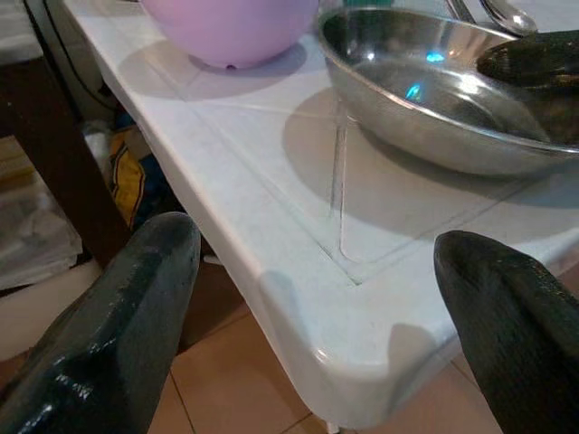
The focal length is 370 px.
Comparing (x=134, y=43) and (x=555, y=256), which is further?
(x=134, y=43)

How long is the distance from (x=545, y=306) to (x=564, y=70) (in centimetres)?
20.2

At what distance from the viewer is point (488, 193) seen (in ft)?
0.573

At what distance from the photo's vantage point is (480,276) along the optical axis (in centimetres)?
7.9

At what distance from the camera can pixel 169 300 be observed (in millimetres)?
80

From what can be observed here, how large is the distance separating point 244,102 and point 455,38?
149 mm

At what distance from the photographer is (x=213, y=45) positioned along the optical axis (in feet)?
0.838

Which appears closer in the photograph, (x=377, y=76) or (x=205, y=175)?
(x=205, y=175)

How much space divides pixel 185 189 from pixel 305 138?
74mm

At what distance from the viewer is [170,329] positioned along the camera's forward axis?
8.2cm

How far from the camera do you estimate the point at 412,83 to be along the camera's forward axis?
0.246 metres

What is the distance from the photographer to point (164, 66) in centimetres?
29.8

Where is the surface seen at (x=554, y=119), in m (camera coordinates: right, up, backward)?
(0.148, 0.055, -0.208)

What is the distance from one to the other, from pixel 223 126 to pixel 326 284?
0.130 m

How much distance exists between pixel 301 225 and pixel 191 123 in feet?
0.374

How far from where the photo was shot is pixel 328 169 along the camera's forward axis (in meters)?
0.191

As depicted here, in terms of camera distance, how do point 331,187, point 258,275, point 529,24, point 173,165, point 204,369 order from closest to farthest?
point 258,275, point 331,187, point 173,165, point 529,24, point 204,369

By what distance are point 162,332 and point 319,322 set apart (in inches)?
2.59

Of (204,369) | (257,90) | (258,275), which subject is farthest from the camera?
(204,369)

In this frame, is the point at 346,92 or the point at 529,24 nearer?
the point at 346,92

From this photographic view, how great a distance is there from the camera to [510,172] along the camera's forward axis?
17.0 centimetres

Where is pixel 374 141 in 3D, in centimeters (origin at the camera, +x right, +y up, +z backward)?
(4.6, 4.2, -20.8)

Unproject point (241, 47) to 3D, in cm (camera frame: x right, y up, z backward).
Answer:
(-3.6, 11.7, -25.4)
